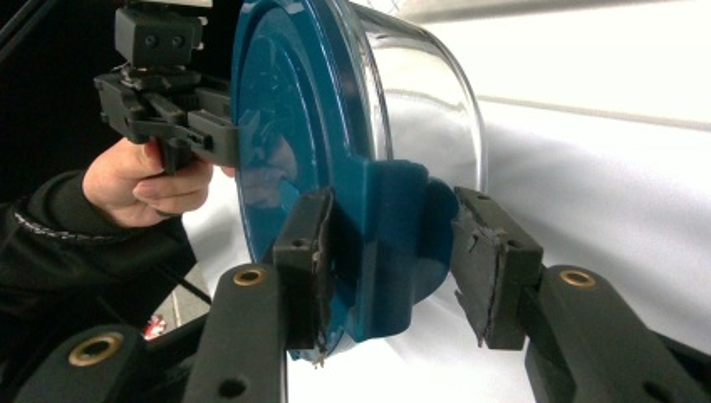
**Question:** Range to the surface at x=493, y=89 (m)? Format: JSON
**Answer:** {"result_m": 0.26}

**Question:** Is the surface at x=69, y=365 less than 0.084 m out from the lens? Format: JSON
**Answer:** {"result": true}

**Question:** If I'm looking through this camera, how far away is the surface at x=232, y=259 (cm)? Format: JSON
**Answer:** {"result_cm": 38}

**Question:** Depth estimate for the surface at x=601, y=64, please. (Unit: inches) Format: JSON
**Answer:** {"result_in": 8}

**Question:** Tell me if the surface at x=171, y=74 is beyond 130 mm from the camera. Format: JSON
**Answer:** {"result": true}

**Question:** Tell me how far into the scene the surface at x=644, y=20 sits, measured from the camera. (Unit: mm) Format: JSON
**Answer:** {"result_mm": 210}

